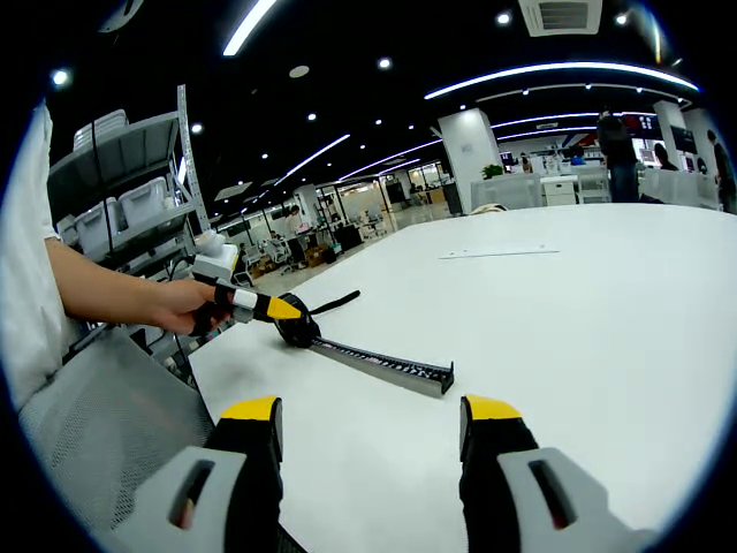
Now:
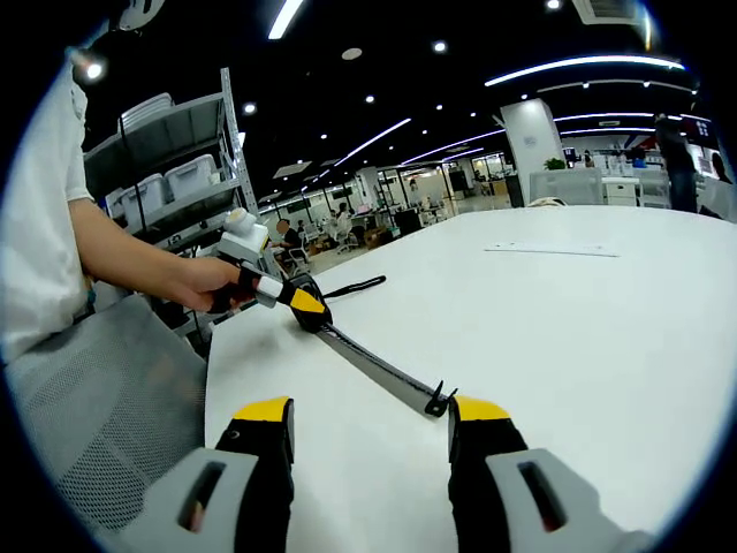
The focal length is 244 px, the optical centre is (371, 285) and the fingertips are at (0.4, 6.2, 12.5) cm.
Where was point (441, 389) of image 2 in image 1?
[453, 370]
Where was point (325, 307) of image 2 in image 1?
[305, 316]
